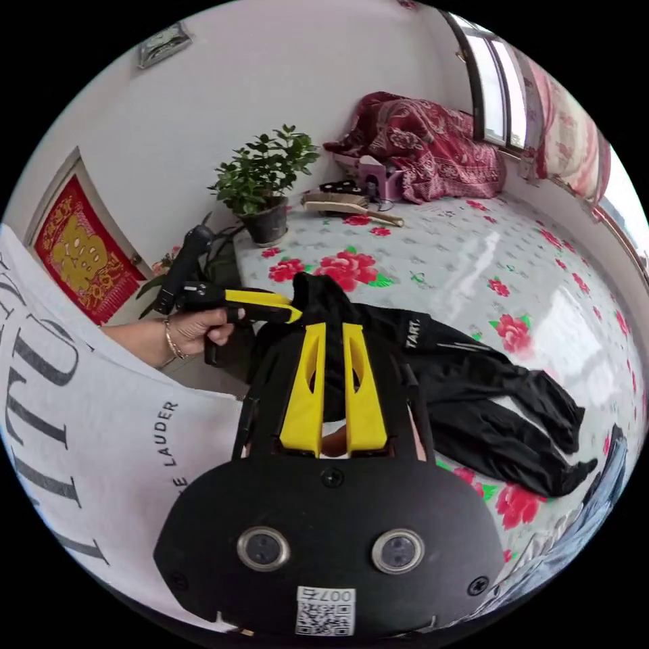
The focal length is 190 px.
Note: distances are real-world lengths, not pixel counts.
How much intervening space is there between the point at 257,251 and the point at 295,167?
377 mm

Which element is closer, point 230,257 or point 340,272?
point 340,272

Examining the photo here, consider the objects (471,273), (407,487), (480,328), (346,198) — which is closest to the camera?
(407,487)

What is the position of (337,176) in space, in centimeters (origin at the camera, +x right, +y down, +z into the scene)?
(7.2, -98.4, 96.9)

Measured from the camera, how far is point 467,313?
41.9 cm

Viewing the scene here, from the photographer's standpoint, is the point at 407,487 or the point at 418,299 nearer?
the point at 407,487

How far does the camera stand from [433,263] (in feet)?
1.75

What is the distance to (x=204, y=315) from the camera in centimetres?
21.4

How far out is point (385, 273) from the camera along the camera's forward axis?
54.1 cm

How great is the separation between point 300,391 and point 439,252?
69.7cm

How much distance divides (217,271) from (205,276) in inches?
2.83

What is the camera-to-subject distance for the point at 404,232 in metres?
0.65

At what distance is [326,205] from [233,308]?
778 mm

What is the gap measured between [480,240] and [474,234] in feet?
0.14

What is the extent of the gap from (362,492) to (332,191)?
1106 mm

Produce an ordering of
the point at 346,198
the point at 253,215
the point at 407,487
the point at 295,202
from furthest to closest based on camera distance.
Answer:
1. the point at 295,202
2. the point at 346,198
3. the point at 253,215
4. the point at 407,487

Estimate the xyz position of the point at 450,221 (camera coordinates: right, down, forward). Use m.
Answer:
(0.562, -0.502, 0.666)

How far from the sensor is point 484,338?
37.3cm

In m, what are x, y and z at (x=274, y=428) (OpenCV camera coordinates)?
(-0.019, 0.035, 0.063)

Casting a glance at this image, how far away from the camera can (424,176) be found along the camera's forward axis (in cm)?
67.6

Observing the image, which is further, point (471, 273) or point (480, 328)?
point (471, 273)

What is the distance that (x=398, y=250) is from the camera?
1.939 ft

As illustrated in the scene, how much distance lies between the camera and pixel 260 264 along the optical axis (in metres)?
0.68
